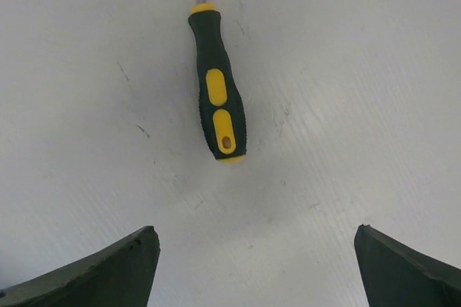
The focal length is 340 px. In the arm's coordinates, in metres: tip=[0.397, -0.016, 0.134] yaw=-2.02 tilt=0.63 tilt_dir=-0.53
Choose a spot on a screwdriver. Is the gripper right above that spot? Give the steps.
Screwdriver: at (219, 99)
Spot straight below the gripper: (250, 176)
Gap right in the picture ≈ -0.020 m
Gap up in the picture ≈ 0.057 m
Picture right, in the arm's axes = (cos(yaw), sin(yaw)) = (cos(-2.02), sin(-2.02)) = (-0.434, -0.901)
Picture up, in the arm's axes = (-sin(yaw), cos(yaw)) = (0.901, -0.434)
Move = gap right * picture right + gap up * picture up = -0.020 * (-0.434, -0.901) + 0.057 * (0.901, -0.434) = (0.060, -0.007) m
New position = tip + move = (0.397, -0.016) + (0.060, -0.007) = (0.457, -0.023) m
Distance to move = sqrt(0.060^2 + (-0.007)^2) = 0.060 m
Lined up (within 0.02 m)? 0.060 >= 0.02, so no
